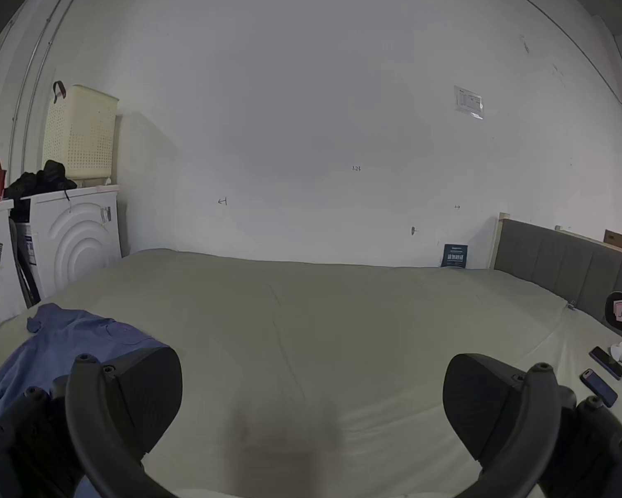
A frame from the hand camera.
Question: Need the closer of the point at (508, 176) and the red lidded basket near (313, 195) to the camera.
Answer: This image doesn't seem to have a red lidded basket in it.

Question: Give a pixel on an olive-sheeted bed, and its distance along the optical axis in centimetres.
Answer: (304, 321), 60.3 cm

